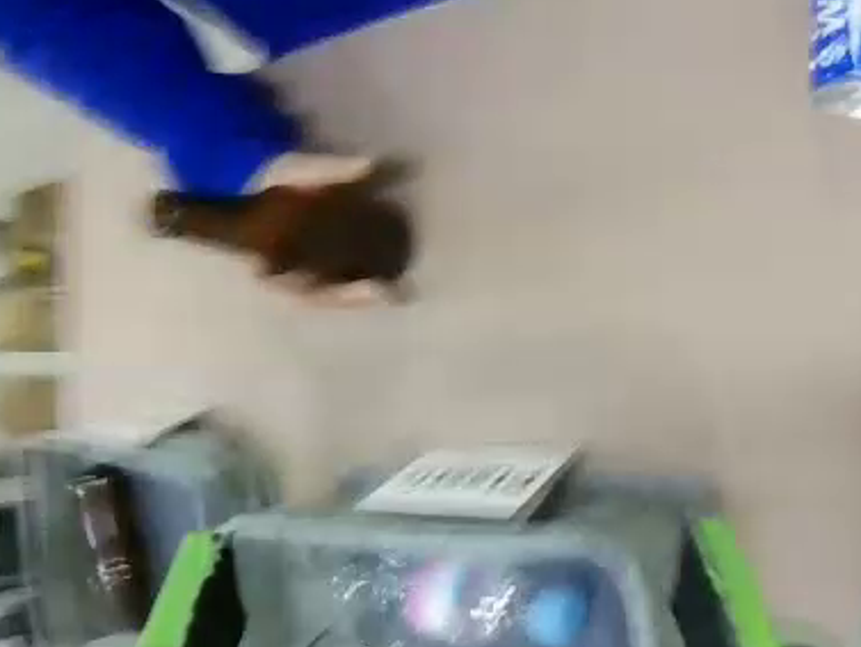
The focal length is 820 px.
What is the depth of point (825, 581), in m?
0.382
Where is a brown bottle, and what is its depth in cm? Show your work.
Pixel: (334, 234)
Edge pixels: (280, 189), (284, 273)
Apparent span = sqrt((284 - 280)^2 + (273 - 189)^2) = 84 px
Physical span: about 5.1 cm
Distance = focal length * physical span / apparent span = 820 * 5.1 / 84 = 49.8 cm
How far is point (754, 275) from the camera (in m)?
0.412
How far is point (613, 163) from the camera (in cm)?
46.4
